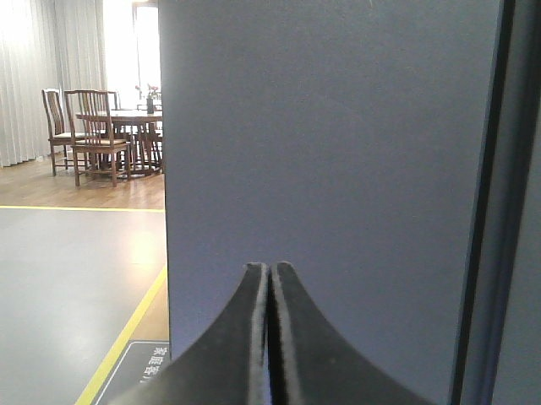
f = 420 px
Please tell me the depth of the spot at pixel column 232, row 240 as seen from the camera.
Maybe 528 mm.
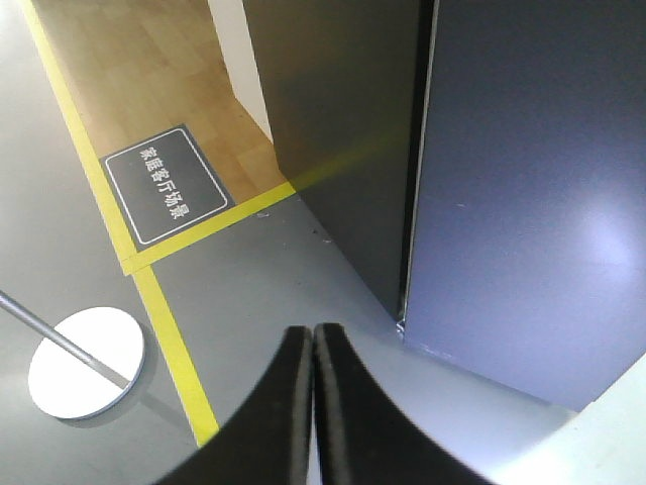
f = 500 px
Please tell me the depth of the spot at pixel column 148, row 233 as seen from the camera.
Maybe 1473 mm.
